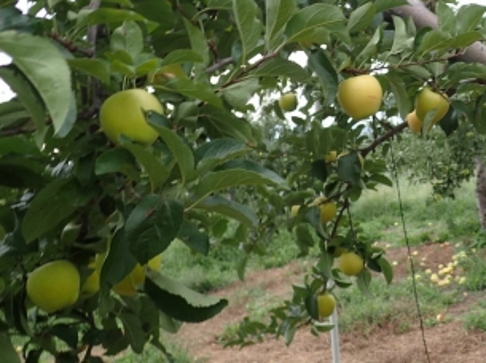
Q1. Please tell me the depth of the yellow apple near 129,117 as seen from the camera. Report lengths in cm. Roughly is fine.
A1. 135 centimetres

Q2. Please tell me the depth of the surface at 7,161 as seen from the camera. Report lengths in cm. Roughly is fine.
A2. 147 centimetres

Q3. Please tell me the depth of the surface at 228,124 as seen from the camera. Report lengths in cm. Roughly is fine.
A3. 152 centimetres

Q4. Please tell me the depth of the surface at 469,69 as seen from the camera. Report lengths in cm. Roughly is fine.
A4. 175 centimetres

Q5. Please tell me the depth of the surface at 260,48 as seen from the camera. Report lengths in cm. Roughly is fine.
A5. 150 centimetres

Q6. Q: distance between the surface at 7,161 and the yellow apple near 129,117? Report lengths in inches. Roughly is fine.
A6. 10 inches

